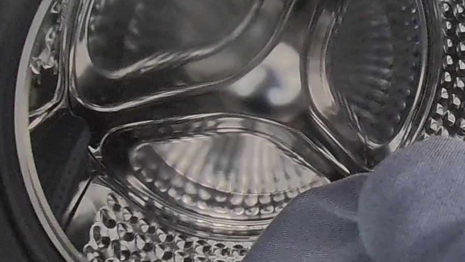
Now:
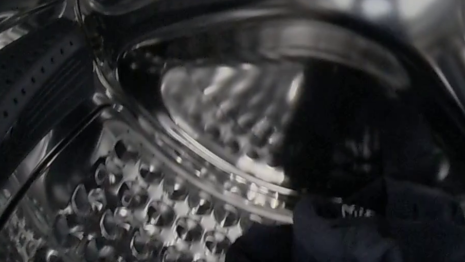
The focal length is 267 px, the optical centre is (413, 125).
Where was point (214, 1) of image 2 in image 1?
[174, 104]
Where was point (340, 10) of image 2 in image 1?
[248, 105]
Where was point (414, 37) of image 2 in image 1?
[290, 114]
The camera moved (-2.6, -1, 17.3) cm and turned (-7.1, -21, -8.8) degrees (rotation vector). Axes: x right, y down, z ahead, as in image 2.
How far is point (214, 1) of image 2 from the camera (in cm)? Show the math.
Same point in image 1: (174, 104)
Lens distortion: too large to triangulate
Depth ≈ 14.7 cm
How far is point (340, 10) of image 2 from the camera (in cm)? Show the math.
Same point in image 1: (248, 105)
Lens distortion: too large to triangulate
Depth ≈ 16.4 cm
